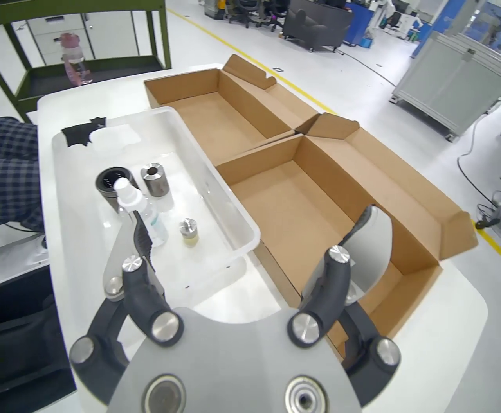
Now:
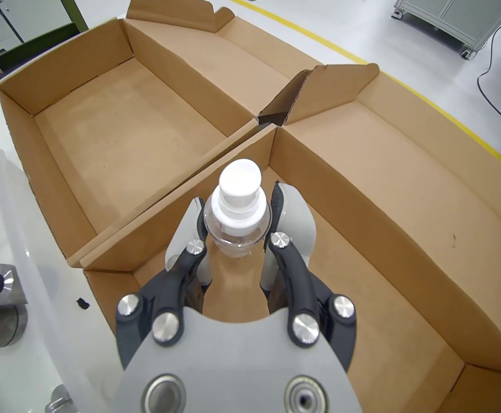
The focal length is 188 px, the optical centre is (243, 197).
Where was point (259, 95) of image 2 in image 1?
[293, 123]
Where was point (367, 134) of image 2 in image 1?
[347, 153]
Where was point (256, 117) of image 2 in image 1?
[293, 129]
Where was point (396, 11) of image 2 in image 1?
[393, 97]
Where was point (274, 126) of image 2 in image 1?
[301, 135]
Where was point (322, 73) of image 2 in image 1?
[327, 117]
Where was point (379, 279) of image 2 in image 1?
[348, 223]
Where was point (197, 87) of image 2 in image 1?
[260, 113]
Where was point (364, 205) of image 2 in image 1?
[341, 174]
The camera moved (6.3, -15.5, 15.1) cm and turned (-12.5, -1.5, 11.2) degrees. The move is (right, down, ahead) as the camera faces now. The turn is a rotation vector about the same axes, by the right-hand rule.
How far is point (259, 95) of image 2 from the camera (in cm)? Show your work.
Same point in image 1: (293, 123)
Lens distortion: small
Corrected for the turn = (293, 123) rotated by (12.5, 1.5, -11.2) degrees = (283, 59)
Shift in y = 59 - 95 = -36 px
Pixels from centre = 59 - 197 = -138 px
Depth = (focal length × move down - pixels from centre × move ahead) / shift = (188 × (-15.5) - (-138) × 15.1) / (-36) = (-2914 - (-2083.8)) / (-36) = -830.2 / (-36) = 23.1 cm
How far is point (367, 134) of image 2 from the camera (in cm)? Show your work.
Same point in image 1: (347, 153)
Lens distortion: too large to triangulate
Estimated depth ≈ 22.7 cm
